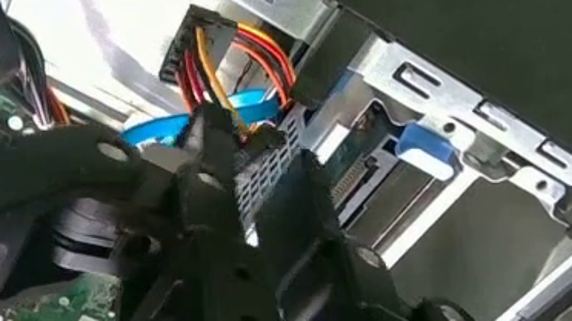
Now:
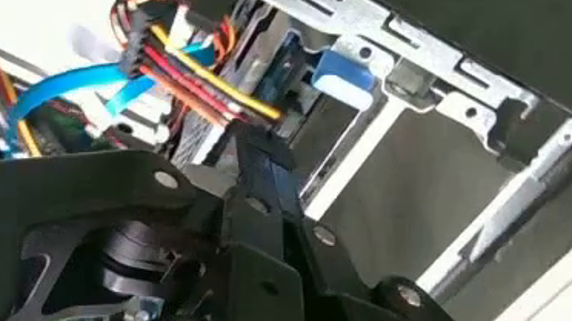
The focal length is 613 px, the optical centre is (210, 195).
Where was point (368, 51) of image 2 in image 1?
[452, 126]
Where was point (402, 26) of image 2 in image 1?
[492, 111]
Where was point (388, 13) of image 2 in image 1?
[481, 98]
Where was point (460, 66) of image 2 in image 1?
[542, 148]
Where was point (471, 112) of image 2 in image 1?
[541, 185]
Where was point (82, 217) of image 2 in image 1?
on the gripper
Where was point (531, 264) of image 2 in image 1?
out of view
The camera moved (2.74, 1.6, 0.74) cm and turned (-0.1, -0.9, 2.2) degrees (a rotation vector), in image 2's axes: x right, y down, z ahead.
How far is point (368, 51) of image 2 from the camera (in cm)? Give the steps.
In image 1: (452, 126)
Lens distortion: small
Corrected for the turn = (452, 126) rotated by (0.1, 0.9, -2.2) degrees = (460, 115)
Shift in x = 460 - 368 = 92 px
Pixels from centre = 460 - 210 = 250 px
Depth = (focal length × move right - pixels from centre × move ahead) / shift = (613 × 2.74 - 250 × 0.74) / 92 = (1679.62 - 185) / 92 = 1494.62 / 92 = 16.2 cm
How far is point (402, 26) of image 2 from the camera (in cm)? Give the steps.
In image 1: (492, 111)
Lens distortion: small
Corrected for the turn = (492, 111) rotated by (0.1, 0.9, -2.2) degrees = (500, 98)
Shift in x = 500 - 402 = 98 px
Pixels from centre = 500 - 210 = 290 px
Depth = (focal length × move right - pixels from centre × move ahead) / shift = (613 × 2.74 - 290 × 0.74) / 98 = (1679.62 - 214.6) / 98 = 1465.02 / 98 = 14.9 cm
